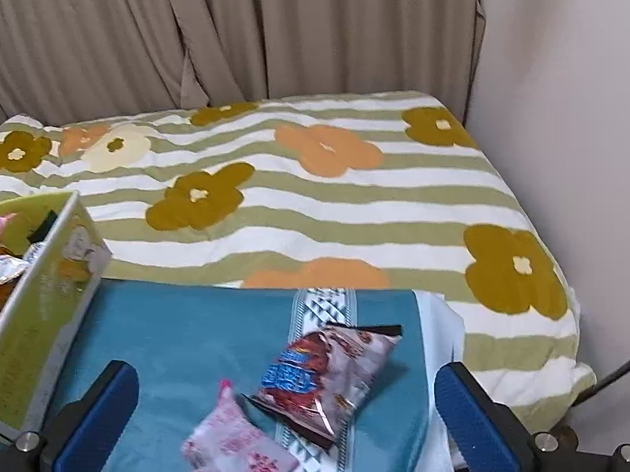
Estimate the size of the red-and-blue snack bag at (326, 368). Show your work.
Actual size ≈ 9.4 cm
Edges: (290, 422), (355, 326)
Size in the image = sqrt((355 - 290)^2 + (422 - 326)^2) = 116 px
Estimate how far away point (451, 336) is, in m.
0.317
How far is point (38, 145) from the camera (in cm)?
109.3
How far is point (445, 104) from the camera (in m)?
1.251
